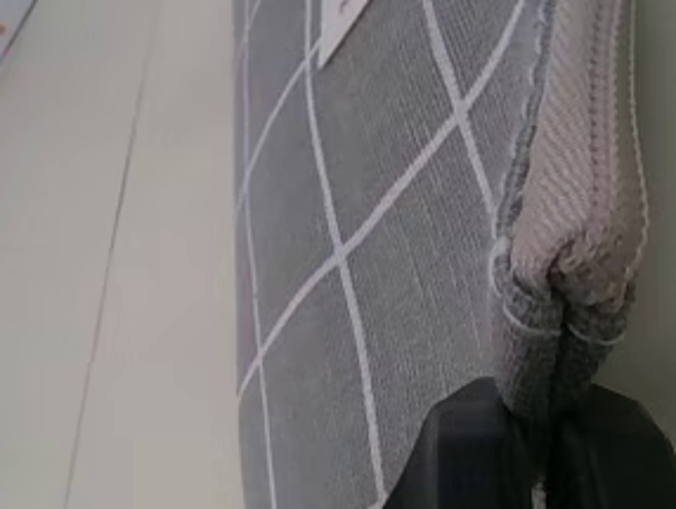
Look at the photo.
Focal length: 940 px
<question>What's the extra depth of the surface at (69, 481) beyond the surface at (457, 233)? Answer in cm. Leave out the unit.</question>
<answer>18.2</answer>
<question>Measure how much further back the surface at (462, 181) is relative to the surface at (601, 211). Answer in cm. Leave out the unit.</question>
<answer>3.9</answer>
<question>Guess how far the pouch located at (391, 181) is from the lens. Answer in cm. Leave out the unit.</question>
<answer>14.1</answer>
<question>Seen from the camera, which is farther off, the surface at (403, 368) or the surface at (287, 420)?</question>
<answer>surface at (287, 420)</answer>
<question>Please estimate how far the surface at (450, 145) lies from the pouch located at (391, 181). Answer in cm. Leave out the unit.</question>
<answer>1.7</answer>
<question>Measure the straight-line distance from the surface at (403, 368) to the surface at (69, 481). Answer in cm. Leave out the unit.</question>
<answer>20.8</answer>
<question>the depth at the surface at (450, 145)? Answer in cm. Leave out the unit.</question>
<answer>12.7</answer>
